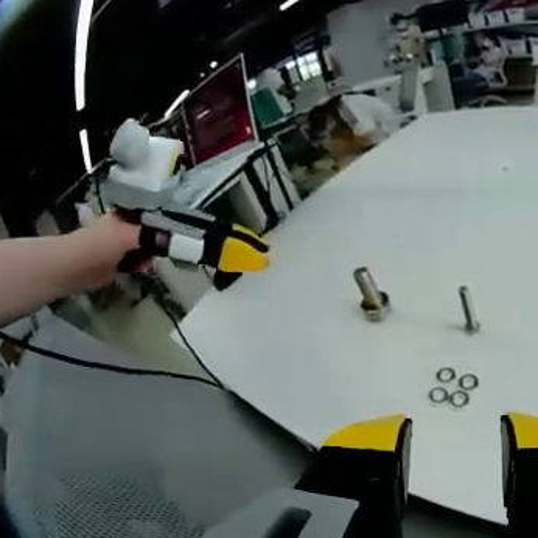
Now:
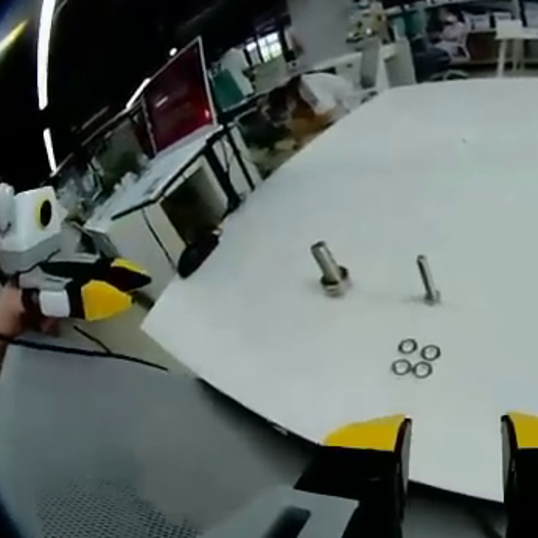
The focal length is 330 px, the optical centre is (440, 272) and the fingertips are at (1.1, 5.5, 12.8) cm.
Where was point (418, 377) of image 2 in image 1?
[455, 406]
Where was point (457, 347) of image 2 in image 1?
[496, 376]
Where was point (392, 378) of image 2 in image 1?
[428, 405]
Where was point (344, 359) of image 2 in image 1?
[380, 384]
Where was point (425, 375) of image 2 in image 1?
[461, 404]
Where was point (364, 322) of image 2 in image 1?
[402, 349]
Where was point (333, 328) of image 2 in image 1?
[370, 353]
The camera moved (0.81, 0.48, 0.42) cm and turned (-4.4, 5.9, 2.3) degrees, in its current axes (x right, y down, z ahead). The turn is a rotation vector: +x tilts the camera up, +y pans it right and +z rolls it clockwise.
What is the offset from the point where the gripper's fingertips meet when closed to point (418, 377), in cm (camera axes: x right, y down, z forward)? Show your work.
In image 1: (455, 406)
Lens distortion: small
Corrected for the turn = (455, 406) rotated by (4.4, -5.9, -2.3) degrees = (426, 377)
Disparity in x = 426 - 418 = 8 px, too small to triangulate
Estimated depth: about 28.6 cm
Right of the camera: about -2.0 cm
Down from the camera: about 9.5 cm
Offset = (right, down, depth) - fingertips = (-2.0, 9.5, 28.6) - (1.1, 5.5, 12.8) = (-3.1, 4.0, 15.8) cm
Is that point where the fingertips would close? no
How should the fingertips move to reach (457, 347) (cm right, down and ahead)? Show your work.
In image 1: (496, 376)
Lens distortion: small
Corrected for the turn = (496, 376) rotated by (4.4, -5.9, -2.3) degrees = (464, 346)
Disparity in x = 464 - 457 = 7 px, too small to triangulate
Estimated depth: about 30.2 cm
Right of the camera = (x - centre x) * depth / focal length = (457 - 440) * 30.2 / 330 = 1.6 cm
Down from the camera = (y - centre y) * depth / focal length = (347 - 272) * 30.2 / 330 = 6.9 cm
Offset = (right, down, depth) - fingertips = (1.6, 6.9, 30.2) - (1.1, 5.5, 12.8) = (0.5, 1.4, 17.4) cm
Is that point where the fingertips would close? no
